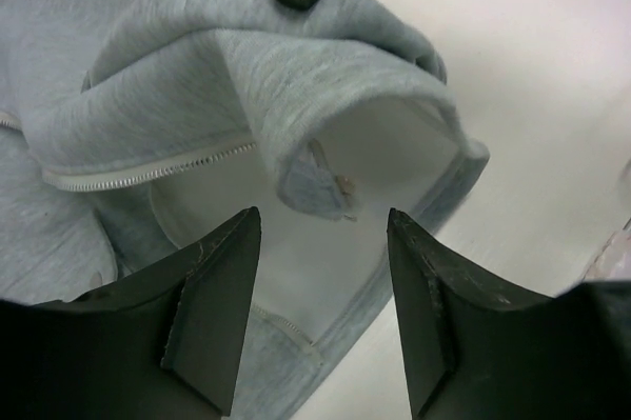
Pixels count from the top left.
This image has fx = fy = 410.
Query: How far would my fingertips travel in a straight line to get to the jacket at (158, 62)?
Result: 83 mm from the fingertips.
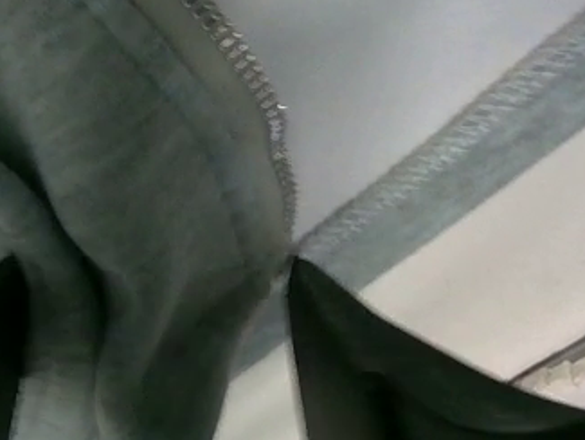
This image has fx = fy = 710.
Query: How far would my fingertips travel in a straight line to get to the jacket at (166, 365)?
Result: 19 mm from the fingertips.
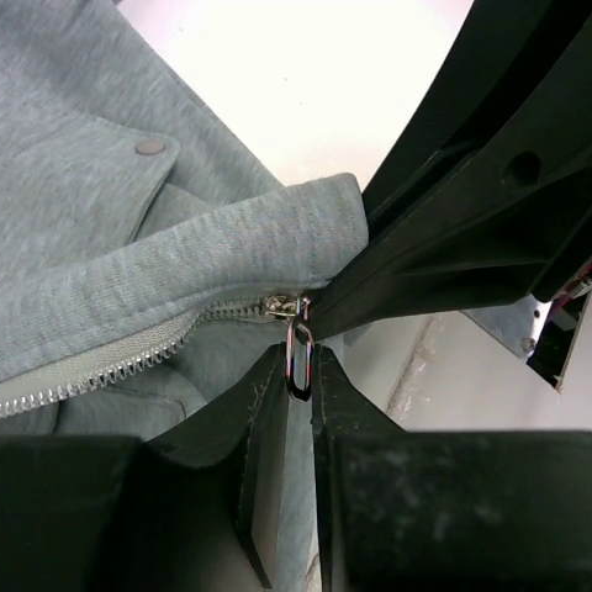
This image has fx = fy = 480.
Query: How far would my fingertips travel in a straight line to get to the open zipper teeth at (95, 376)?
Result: 57 mm from the fingertips.
